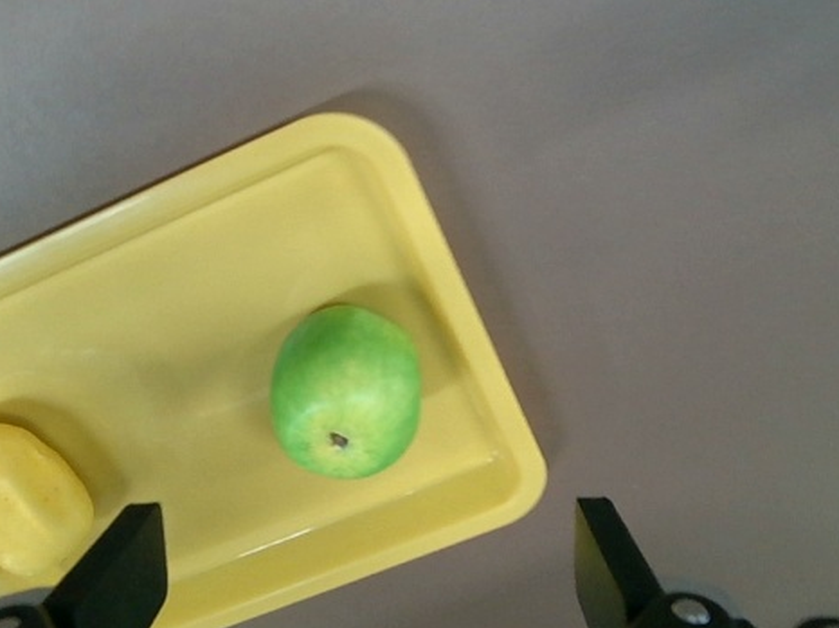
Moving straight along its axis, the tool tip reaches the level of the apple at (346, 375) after 15.7cm.
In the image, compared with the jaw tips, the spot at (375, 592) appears lower.
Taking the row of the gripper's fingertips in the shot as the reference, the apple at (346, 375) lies above it.
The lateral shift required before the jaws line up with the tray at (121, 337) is 14.6cm to the left.
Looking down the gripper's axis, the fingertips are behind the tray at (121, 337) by 21.2cm.
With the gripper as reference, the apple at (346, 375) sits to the left.
